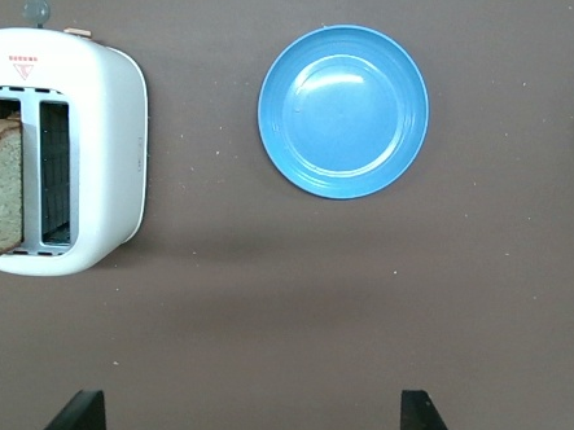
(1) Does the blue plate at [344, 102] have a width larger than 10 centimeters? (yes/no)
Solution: Yes.
